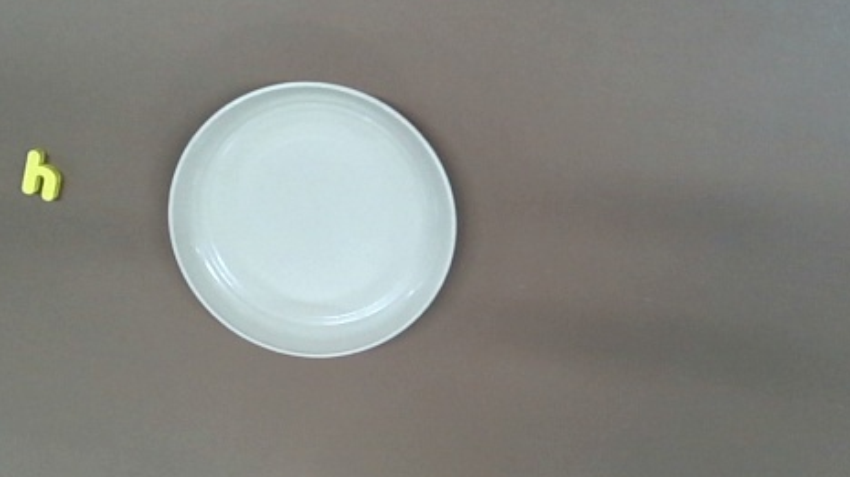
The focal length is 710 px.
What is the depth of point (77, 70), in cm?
48.5
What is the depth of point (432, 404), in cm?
55.6
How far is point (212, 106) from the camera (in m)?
0.49
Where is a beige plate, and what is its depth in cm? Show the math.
Pixel: (311, 220)
Edges: (169, 220), (457, 220)
Span in the image = 457 − 169 = 288 px
Actual span ≈ 20.0 cm
Distance = focal length × actual span / span in the image = 710 × 20.0 / 288 = 49.3 cm
